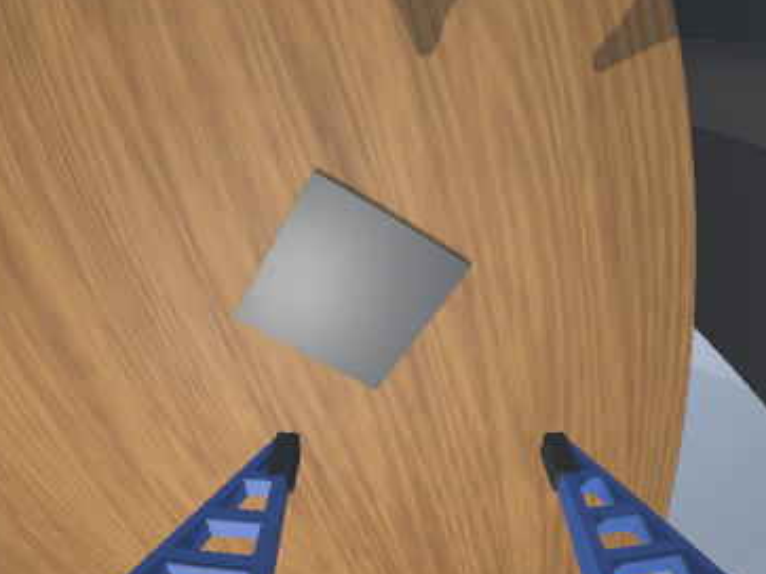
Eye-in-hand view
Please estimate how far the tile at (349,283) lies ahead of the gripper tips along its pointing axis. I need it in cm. About 15.3 centimeters.
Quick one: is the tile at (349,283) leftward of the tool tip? Yes.
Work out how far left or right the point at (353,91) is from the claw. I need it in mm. 25 millimeters left.
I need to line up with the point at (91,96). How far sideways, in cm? 16.3 centimeters left.
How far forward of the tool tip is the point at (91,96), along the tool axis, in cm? About 15.4 centimeters.
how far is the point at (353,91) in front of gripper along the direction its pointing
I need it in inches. About 6.1 inches.
